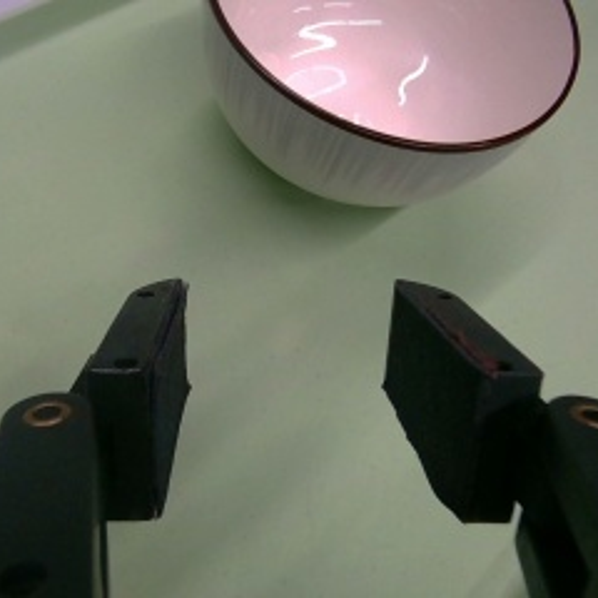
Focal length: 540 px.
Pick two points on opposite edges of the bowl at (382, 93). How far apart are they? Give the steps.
Real size ≈ 9.5 cm
Edge pixels: (220, 103), (561, 103)
Apparent size = 561 − 220 = 341 px
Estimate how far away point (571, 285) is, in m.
0.21
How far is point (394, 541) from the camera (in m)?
0.16
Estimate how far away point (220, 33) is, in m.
0.15
